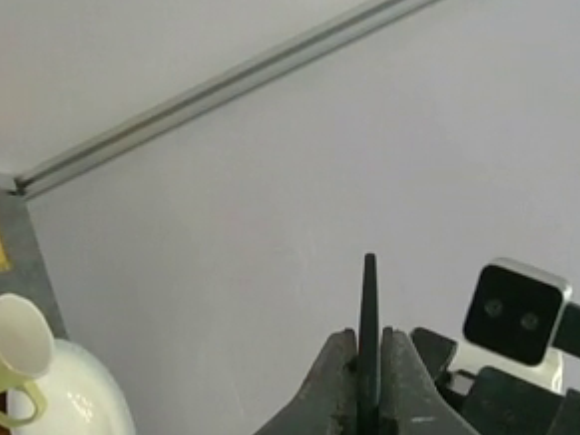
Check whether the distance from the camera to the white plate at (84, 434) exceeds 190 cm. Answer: no
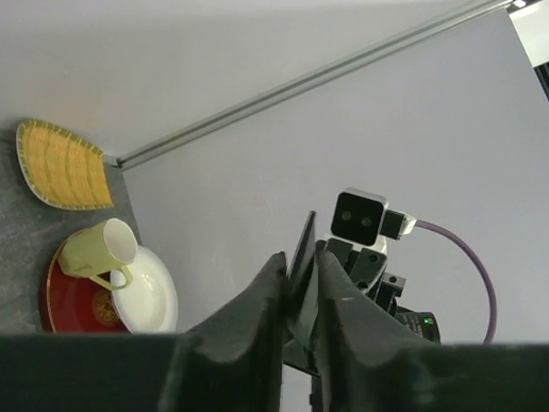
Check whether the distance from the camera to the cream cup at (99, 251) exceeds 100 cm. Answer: no
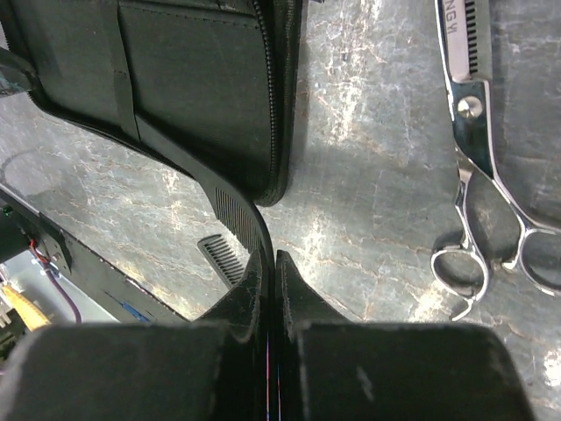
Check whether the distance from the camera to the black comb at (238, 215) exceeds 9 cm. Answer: yes
